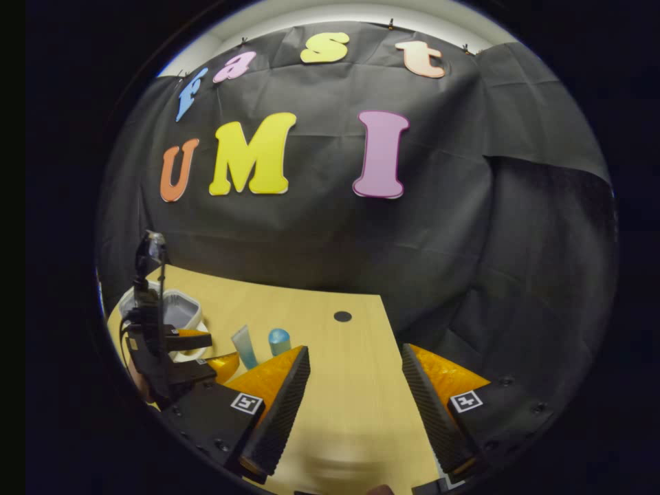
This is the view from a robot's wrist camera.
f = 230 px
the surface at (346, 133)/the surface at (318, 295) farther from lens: the surface at (318, 295)
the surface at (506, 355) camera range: 53 cm
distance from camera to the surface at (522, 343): 49 cm
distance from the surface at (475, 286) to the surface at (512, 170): 54 cm
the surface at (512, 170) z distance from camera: 57 cm
